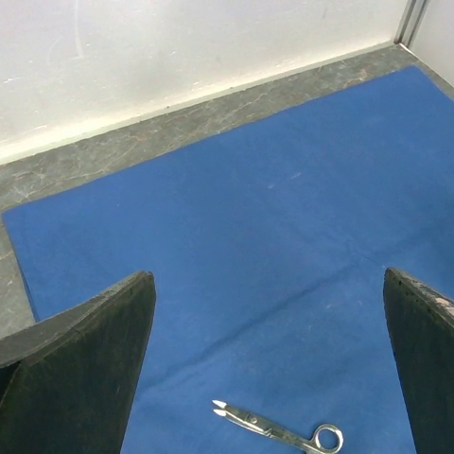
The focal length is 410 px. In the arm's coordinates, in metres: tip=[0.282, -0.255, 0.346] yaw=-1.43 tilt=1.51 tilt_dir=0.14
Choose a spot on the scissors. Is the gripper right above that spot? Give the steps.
Scissors: pixel (240, 416)
Spot straight below the gripper: (246, 433)
Gap right in the image ≈ -0.006 m
Gap up in the image ≈ 0.015 m
Image right, in the arm's axes = (cos(yaw), sin(yaw)) = (cos(-1.43), sin(-1.43)) = (0.140, -0.990)
Image up, in the arm's axes = (-sin(yaw), cos(yaw)) = (0.990, 0.140)
Move = gap right * image right + gap up * image up = -0.006 * (0.140, -0.990) + 0.015 * (0.990, 0.140) = (0.014, 0.008) m
Target = tip + move = (0.282, -0.255) + (0.014, 0.008) = (0.296, -0.247) m
Distance to move = sqrt(0.014^2 + 0.008^2) = 0.016 m
Lined up (within 0.02 m)? 0.016 < 0.02, so yes
